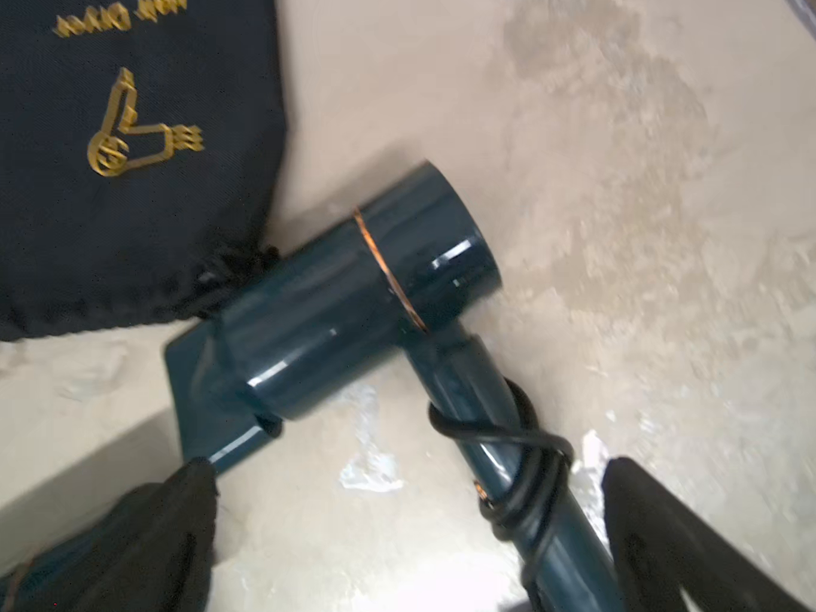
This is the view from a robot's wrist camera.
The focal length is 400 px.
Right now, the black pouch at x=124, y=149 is 27.0 cm from the gripper tips.
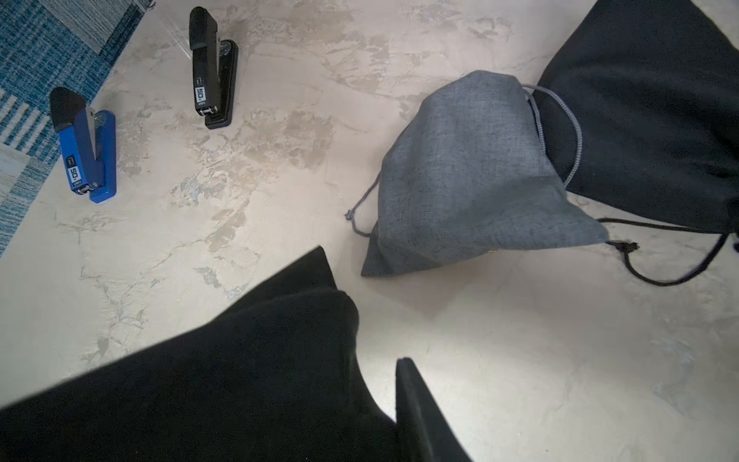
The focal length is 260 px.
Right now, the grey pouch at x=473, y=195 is 18.2 cm from the gripper tips.
